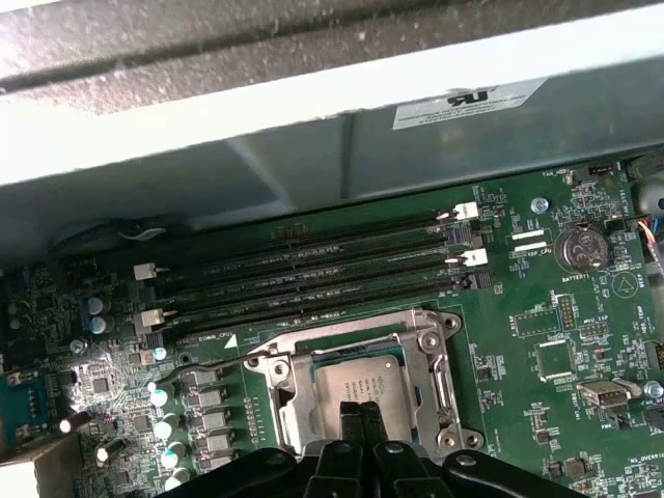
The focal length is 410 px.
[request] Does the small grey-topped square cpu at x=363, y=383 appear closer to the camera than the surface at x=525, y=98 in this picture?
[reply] no
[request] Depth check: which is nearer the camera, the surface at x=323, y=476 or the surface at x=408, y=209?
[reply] the surface at x=323, y=476
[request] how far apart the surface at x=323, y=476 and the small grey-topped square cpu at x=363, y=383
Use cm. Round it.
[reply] 9 cm
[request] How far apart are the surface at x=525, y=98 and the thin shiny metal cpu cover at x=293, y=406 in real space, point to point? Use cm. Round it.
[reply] 15 cm
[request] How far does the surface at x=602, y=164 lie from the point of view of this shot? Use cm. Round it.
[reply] 19 cm
